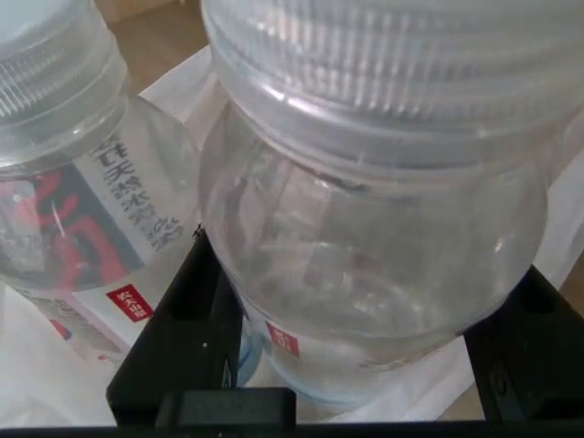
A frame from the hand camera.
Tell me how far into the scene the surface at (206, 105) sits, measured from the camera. 23.6 centimeters
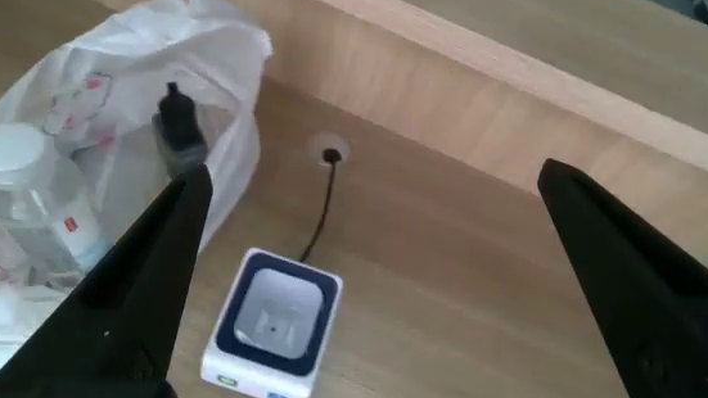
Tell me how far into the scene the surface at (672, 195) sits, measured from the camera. 48.9 centimeters
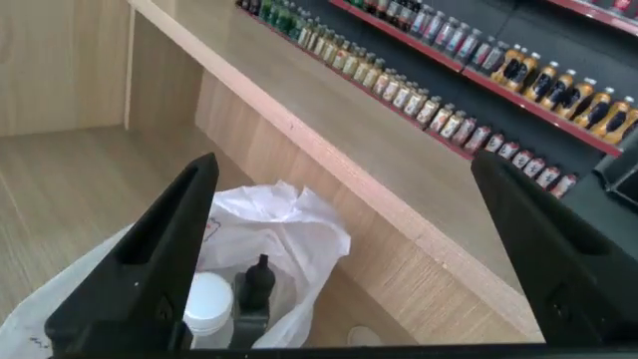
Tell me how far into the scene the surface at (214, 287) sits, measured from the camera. 23.5 centimeters
